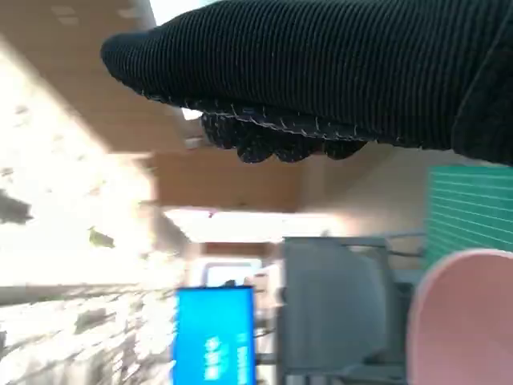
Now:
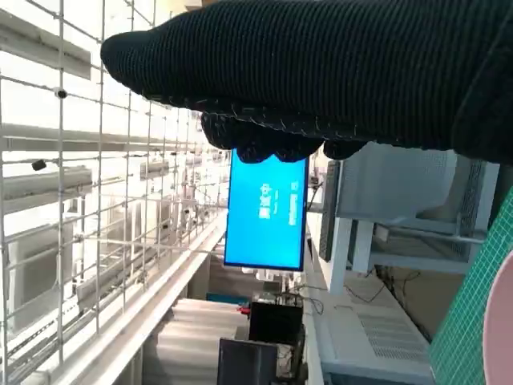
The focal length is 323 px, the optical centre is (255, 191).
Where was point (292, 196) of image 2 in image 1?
[240, 350]
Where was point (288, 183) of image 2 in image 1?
[235, 334]
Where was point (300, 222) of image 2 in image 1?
[251, 380]
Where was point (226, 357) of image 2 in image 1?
out of view
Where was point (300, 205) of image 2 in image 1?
[250, 360]
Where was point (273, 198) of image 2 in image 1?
[222, 353]
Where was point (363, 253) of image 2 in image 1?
out of view
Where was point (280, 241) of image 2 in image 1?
out of view
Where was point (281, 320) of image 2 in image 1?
out of view
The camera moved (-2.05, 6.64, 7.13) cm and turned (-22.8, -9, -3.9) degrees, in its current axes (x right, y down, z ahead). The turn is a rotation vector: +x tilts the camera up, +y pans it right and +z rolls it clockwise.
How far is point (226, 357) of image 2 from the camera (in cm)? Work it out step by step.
Same point in image 1: out of view, so can't triangulate
Depth ≈ 185.6 cm
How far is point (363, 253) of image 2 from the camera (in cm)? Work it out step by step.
Same point in image 1: out of view, so can't triangulate
Depth ≈ 119.8 cm
